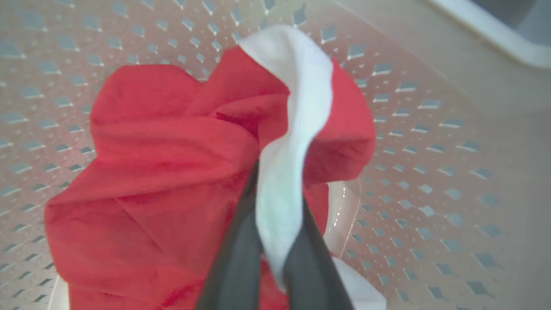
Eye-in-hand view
**For this image, is the spot at (146, 101) less than 18cm away from the camera?**
yes

**If you stretched a string from the spot at (178, 14) straight to the basket at (439, 173), how long would it be, in cm? Digits only.**
14.4

**Figure out whether the spot at (514, 130) or the basket at (439, 173) is nearer the camera.**
spot at (514, 130)

**Determine whether the spot at (386, 46) is positioned at a distance of less than 4cm from the camera.**
no

**So how far away from us is the spot at (474, 93) in this picture, in cm? Digits only.**
7.0

**Report the depth value at the spot at (178, 14). [cm] Digits only.**
9.7

**If I'm looking through this camera, how far away is the spot at (431, 298), in cm? Digits only.**
10.4

